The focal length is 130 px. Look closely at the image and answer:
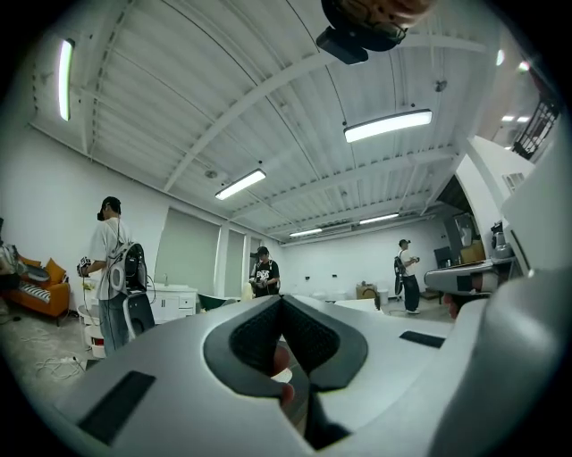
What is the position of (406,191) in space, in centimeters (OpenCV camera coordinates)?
(273.9, -82.7, 233.0)

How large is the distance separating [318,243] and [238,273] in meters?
2.92

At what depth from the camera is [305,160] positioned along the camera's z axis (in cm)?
200.7

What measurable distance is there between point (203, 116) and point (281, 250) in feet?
16.42

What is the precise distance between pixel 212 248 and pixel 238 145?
8.765ft

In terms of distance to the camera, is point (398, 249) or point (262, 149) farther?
point (398, 249)

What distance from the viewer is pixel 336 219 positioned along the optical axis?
3.75 m

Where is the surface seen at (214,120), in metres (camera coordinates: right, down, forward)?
(-0.836, -1.344, 1.297)

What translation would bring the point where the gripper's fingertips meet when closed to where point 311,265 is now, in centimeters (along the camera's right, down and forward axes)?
(103.2, 129.4, 463.7)

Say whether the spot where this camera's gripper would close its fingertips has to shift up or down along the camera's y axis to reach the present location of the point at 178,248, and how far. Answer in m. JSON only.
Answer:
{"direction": "down", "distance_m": 0.391}

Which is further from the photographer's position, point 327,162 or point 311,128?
point 327,162

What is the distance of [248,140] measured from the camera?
1.64 metres

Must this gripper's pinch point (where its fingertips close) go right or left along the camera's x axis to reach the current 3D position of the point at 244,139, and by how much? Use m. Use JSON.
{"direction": "left", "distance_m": 0.533}

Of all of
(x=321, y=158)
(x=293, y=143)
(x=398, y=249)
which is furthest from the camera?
(x=398, y=249)

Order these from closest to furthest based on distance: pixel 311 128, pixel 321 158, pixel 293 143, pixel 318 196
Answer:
pixel 311 128 → pixel 293 143 → pixel 321 158 → pixel 318 196

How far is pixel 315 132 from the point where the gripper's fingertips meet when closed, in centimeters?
199.8

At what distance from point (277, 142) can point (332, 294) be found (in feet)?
15.08

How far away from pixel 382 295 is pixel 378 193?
2916 mm

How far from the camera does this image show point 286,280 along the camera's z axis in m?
5.01

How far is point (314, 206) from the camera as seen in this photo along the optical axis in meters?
3.44

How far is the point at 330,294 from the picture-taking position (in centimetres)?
420.8

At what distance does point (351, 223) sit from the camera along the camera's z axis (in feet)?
13.08

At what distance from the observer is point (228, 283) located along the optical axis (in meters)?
3.47

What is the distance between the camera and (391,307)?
275.1 centimetres

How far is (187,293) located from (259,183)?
99.08 inches

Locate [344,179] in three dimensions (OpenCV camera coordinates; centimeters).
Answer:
(109.9, -87.1, 220.8)

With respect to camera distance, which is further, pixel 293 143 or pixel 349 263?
pixel 349 263
